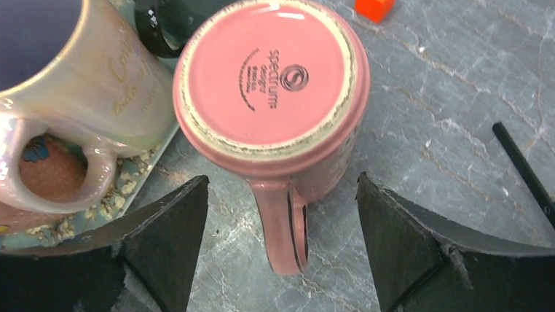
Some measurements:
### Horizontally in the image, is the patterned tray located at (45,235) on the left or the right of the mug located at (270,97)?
left

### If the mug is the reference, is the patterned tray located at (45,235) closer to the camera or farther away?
farther

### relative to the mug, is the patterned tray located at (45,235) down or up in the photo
down

